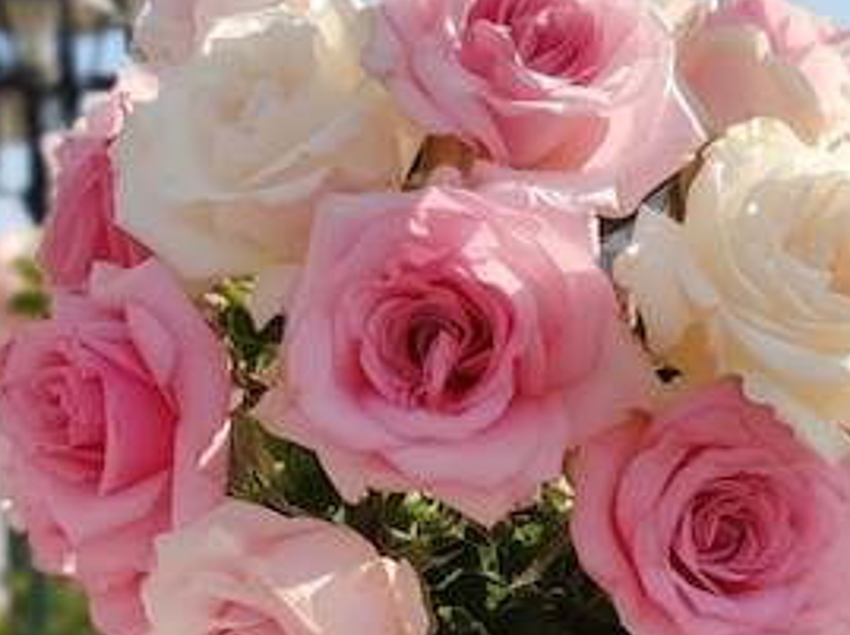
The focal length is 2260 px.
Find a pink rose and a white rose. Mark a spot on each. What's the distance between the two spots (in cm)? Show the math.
Pink rose: at (453, 345), depth ≈ 71.6 cm
White rose: at (257, 146), depth ≈ 75.5 cm
Gap in the image plane ≈ 9.5 cm
Depth gap = 75.5 − 71.6 = 3.9 cm
Total distance = √(gap in the image plane² + depth gap²) = √(9.5² + 3.9²) = 10.3 cm
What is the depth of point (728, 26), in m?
0.811
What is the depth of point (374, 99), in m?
0.768
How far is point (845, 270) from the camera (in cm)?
72.3
